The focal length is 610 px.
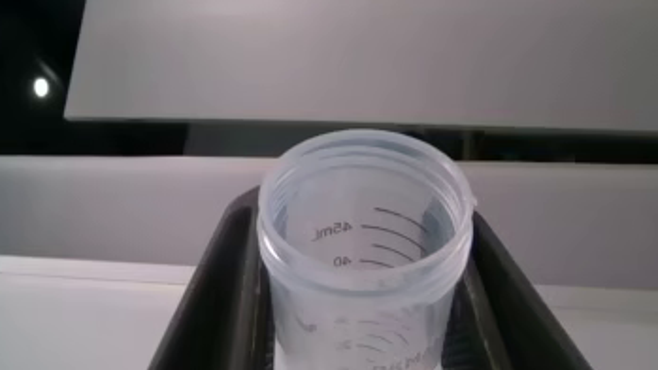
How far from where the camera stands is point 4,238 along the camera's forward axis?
1.222 meters

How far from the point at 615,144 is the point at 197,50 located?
1054 mm

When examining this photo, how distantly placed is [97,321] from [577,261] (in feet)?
2.541

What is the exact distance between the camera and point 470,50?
1513 mm

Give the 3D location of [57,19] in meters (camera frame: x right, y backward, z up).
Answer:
(-0.915, -2.042, 0.554)

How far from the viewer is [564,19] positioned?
4.950 feet

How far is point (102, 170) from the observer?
112.4 centimetres

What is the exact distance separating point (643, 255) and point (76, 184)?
1.005 m

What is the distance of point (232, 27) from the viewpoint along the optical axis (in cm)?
159.3

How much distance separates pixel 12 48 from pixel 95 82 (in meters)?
0.611

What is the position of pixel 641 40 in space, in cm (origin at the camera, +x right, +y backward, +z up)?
(71.9, -147.5, 32.9)

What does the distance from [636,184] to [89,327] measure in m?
0.888

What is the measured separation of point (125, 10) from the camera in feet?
5.391

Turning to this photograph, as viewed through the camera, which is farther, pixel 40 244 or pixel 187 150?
pixel 187 150

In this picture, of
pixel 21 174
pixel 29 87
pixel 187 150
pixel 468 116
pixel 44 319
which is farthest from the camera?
pixel 29 87

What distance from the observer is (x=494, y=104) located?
1.472 meters

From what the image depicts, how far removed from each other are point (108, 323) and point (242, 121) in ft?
2.452

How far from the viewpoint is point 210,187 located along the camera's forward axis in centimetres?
109.6

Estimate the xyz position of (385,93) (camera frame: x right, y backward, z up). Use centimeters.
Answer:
(13.4, -150.6, 21.8)

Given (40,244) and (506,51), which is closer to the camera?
(40,244)

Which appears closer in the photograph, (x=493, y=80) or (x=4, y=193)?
(x=4, y=193)

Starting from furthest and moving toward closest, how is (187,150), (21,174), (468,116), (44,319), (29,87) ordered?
(29,87)
(187,150)
(468,116)
(21,174)
(44,319)

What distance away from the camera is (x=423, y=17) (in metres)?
1.544
